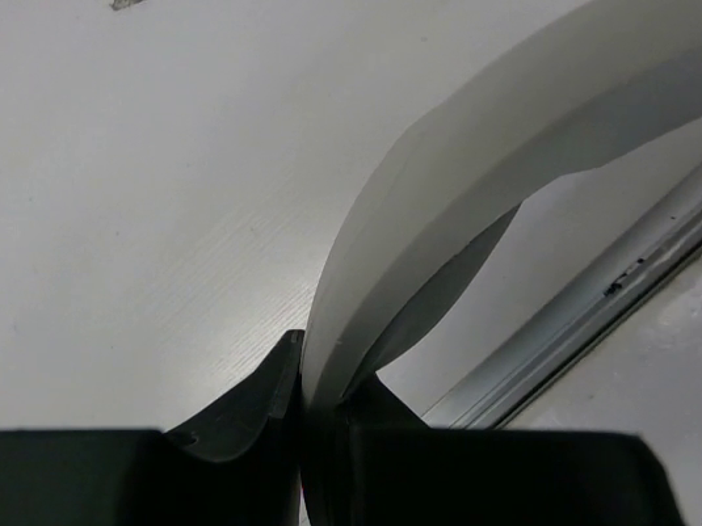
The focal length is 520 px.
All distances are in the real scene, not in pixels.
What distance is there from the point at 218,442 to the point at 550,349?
1.110ft

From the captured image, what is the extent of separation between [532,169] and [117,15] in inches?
17.03

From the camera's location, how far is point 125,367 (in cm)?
40.1

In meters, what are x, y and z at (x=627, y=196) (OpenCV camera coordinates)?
(0.190, -0.046, 0.357)

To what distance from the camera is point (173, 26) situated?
39.9 centimetres

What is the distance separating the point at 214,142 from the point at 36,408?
0.858ft

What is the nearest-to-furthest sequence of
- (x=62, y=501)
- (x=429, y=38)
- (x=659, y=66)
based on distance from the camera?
(x=62, y=501) < (x=659, y=66) < (x=429, y=38)

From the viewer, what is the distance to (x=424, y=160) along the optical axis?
3.48 inches

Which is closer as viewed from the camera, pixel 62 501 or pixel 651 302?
pixel 62 501

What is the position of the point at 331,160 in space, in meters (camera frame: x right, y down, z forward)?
(-0.015, -0.075, 0.383)

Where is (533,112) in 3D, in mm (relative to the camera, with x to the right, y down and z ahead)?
(25, -21, 73)

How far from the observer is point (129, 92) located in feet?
1.32

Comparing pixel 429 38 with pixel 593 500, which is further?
pixel 429 38

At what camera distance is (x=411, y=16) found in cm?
37.7

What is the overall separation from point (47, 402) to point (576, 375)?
0.41 meters

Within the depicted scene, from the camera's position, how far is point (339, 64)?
0.38 m

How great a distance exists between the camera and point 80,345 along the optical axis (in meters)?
0.41

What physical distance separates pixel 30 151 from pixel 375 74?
0.28m

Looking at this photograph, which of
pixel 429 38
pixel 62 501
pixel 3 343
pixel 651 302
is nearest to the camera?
pixel 62 501

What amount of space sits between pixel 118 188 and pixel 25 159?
3.36 inches

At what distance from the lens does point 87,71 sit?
0.41m

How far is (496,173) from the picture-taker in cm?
7.2

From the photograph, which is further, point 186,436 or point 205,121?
point 205,121
